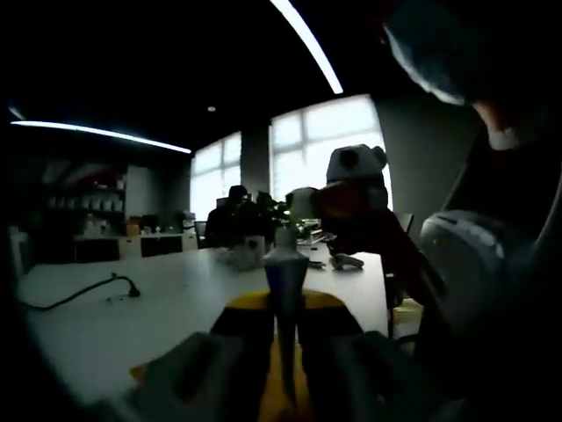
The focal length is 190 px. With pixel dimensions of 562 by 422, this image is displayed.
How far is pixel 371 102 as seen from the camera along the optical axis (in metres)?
2.233

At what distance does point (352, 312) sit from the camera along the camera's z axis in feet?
1.106

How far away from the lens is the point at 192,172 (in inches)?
169.42

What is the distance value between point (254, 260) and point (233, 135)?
345.6cm

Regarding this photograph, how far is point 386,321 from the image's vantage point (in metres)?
0.271

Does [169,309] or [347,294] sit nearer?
[169,309]

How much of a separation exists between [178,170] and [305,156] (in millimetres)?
3995

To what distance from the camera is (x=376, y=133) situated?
7.285ft

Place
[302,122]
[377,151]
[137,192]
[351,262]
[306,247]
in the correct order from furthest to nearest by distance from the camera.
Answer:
[137,192] → [302,122] → [306,247] → [351,262] → [377,151]

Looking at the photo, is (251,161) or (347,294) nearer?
(347,294)

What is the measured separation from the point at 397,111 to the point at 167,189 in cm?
606.5

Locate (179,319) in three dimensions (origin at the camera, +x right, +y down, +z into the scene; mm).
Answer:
(-229, 237, 293)

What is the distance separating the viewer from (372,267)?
650 millimetres

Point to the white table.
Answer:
[132,320]

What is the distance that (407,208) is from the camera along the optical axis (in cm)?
198.3

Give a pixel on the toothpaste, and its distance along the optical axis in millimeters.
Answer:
(285, 286), 99 millimeters

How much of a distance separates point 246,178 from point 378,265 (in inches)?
117.27

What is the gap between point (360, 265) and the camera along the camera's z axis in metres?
0.670

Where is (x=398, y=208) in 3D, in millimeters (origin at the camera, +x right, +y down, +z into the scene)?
(1436, -3, 2058)
